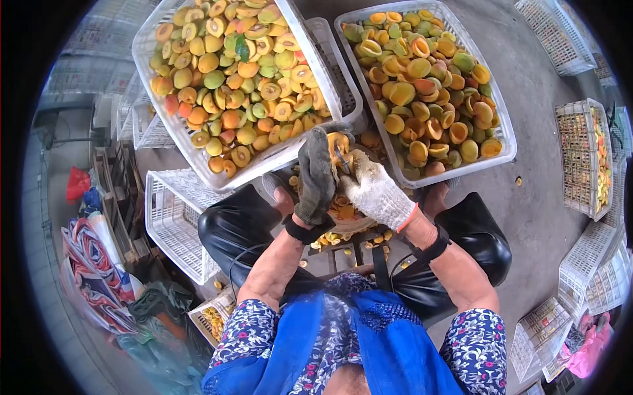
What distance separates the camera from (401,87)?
368mm

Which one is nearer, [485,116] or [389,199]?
[389,199]

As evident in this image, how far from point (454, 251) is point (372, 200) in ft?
0.493

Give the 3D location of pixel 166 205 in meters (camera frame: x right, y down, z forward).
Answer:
(-0.941, 0.008, 0.881)

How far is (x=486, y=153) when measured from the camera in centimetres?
42.3

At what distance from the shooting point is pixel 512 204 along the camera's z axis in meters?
0.590

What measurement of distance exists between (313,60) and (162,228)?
1.182 meters

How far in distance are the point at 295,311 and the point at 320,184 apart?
0.182 m

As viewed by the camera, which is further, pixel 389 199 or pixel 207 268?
pixel 207 268

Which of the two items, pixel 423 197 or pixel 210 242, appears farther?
pixel 423 197

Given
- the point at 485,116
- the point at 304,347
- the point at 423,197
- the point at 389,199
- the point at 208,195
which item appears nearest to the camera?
the point at 304,347

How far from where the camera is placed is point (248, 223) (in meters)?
0.443

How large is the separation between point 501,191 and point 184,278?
1946 mm

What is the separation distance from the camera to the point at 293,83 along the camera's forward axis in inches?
15.56

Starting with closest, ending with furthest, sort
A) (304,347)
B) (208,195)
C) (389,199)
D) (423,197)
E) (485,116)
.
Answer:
(304,347) < (389,199) < (485,116) < (423,197) < (208,195)

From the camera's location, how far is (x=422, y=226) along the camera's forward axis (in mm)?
266

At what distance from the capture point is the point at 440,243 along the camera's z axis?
0.261 metres

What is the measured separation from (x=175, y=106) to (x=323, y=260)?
736 mm

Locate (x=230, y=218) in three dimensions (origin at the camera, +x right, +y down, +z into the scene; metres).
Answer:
(-0.226, 0.032, 0.416)

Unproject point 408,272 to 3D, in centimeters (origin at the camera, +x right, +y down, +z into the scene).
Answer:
(18.2, 15.9, 43.1)

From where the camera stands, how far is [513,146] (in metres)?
0.342

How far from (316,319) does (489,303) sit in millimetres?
266

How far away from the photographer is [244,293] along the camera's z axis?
0.305m
